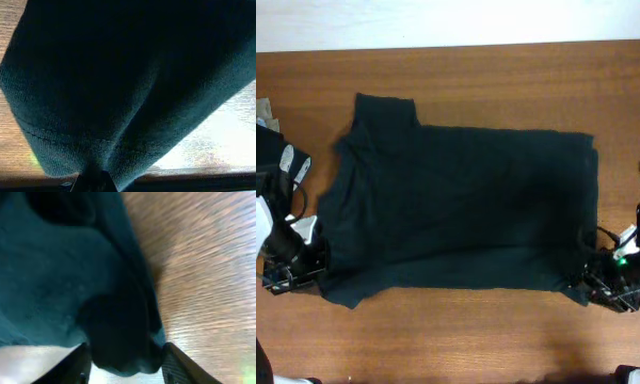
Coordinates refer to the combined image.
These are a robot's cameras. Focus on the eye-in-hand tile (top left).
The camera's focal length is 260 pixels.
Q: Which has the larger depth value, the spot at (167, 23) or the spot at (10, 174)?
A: the spot at (10, 174)
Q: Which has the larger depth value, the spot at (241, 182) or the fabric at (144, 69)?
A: the spot at (241, 182)
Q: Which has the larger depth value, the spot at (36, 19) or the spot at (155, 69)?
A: the spot at (155, 69)
